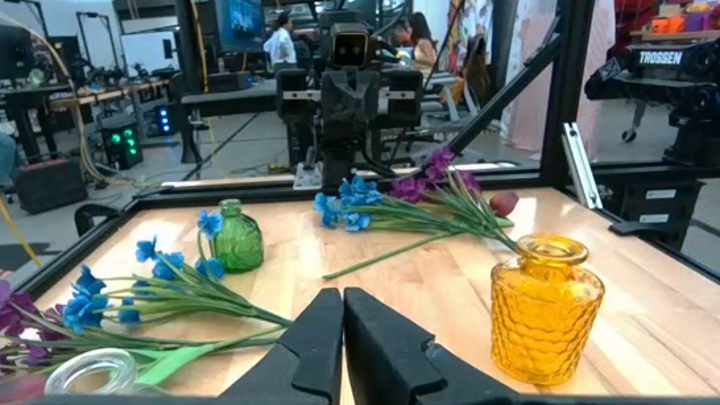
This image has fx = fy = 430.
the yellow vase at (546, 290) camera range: 288 mm.
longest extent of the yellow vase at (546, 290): 109 mm.
